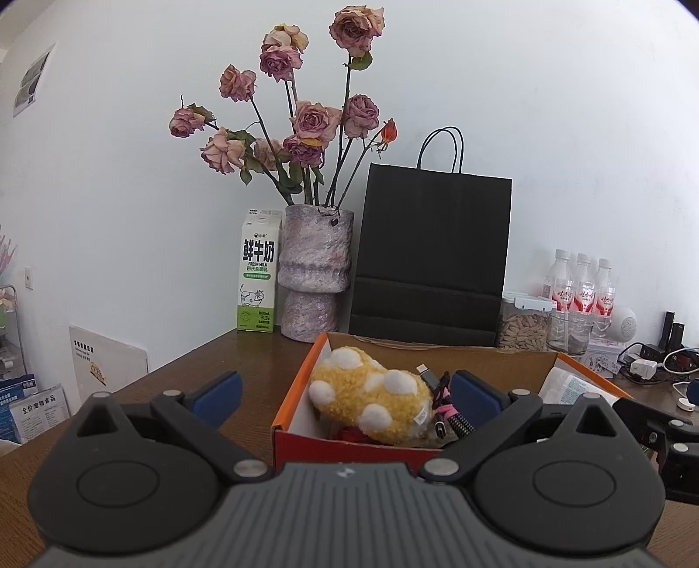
Input: Would you say point (355,457) sits under 70 mm away from the camera?
a: Yes
b: No
Output: b
Input: Need to know how much deeper point (613,197) is than point (268,368).
a: 12 mm
b: 47 mm
c: 93 mm
d: 24 mm
Output: c
Input: Looking at this photo, is point (321,243) farther from the camera than point (226,285)?
a: No
b: Yes
Output: a
Input: Report the depth value at point (100,366).
a: 816 mm
b: 3892 mm
c: 1782 mm
Output: a
Input: What depth does the camera see point (329,52) at?
a: 938 mm
b: 2334 mm
c: 1480 mm
d: 595 mm
Output: d
Input: Give an estimate of the distance between point (268,368) and point (226,285).
a: 331 mm
b: 528 mm
Output: a
